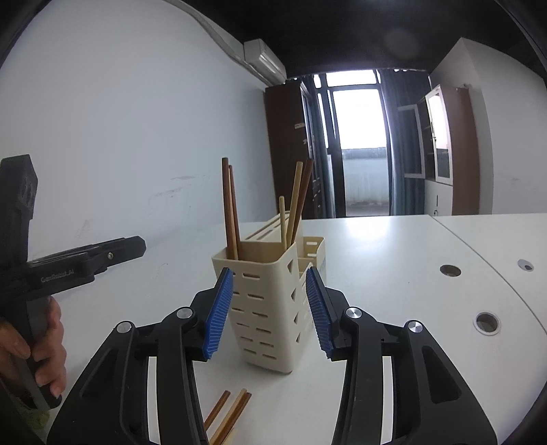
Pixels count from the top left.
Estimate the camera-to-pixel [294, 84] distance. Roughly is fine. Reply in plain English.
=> It's roughly 2.0 meters from the lens.
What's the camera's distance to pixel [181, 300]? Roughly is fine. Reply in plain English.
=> Depth: 0.4 meters.
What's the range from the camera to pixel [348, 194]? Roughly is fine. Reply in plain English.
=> I'd say 3.2 meters.
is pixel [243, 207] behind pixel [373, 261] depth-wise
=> yes
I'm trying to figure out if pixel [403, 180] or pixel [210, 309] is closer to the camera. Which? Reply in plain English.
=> That would be pixel [210, 309].
